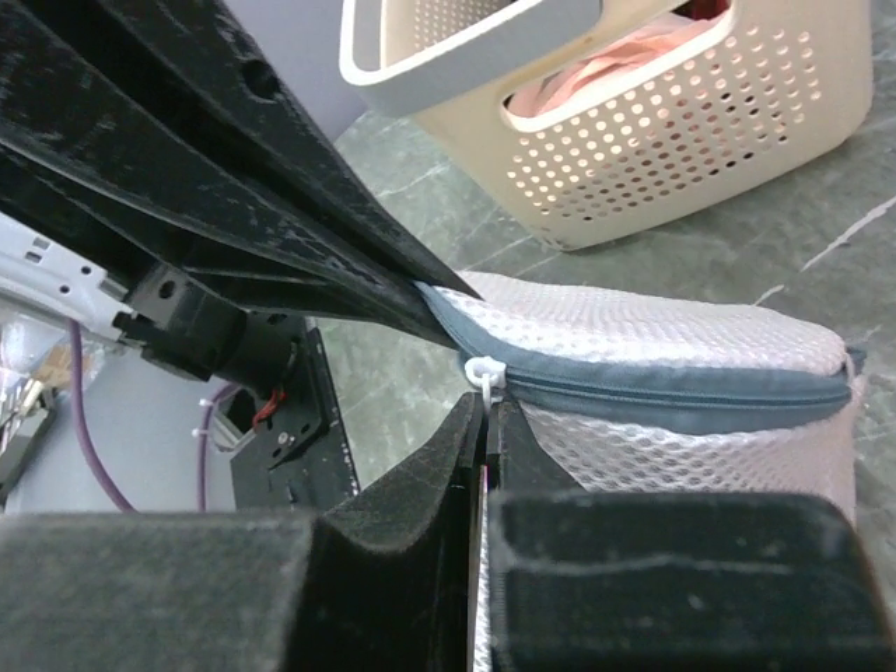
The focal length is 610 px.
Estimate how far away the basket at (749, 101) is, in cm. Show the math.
Real size ≈ 25.0 cm
Edges: (419, 125), (858, 125)
Apparent size = 858 − 419 = 439 px
Distance = focal length × real size ÷ apparent size = 610 × 25.0 ÷ 439 = 34.7 cm
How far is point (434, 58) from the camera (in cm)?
27.4
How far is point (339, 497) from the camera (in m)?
0.463
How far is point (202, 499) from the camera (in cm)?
54.8
